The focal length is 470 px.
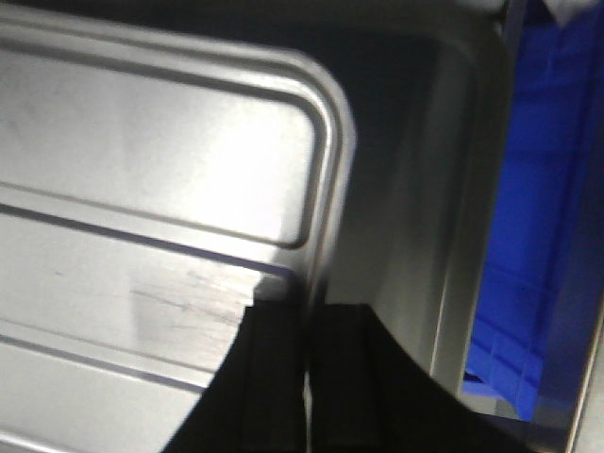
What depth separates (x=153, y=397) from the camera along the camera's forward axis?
0.150 meters

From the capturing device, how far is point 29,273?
141mm

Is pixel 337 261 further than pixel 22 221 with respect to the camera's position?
Yes

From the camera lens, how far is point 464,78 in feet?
0.669

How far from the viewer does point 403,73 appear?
20.5cm

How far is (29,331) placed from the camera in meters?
0.149

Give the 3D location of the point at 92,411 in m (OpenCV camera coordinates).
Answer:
(-0.069, 0.066, 0.155)

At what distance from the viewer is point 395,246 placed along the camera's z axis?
0.212 m

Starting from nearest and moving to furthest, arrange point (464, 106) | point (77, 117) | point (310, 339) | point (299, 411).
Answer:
point (299, 411) < point (310, 339) < point (77, 117) < point (464, 106)

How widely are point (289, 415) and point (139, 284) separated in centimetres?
7.7

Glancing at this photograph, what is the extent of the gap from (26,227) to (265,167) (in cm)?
7.4

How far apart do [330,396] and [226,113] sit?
0.242 feet

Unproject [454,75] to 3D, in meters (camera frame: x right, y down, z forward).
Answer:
(0.066, -0.059, 0.204)

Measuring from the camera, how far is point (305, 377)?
0.092 meters

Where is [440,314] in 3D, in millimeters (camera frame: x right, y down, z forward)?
(64, 48, 216)

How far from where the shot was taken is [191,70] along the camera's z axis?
11.8cm

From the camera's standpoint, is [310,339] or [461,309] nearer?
[310,339]

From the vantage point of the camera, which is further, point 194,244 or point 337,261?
point 337,261

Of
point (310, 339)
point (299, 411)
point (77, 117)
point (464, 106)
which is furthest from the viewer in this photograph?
point (464, 106)

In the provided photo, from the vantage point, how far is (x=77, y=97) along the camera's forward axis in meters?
0.125

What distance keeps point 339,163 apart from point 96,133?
2.60 inches

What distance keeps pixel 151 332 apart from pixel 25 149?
64mm

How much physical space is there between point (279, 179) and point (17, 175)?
76 mm
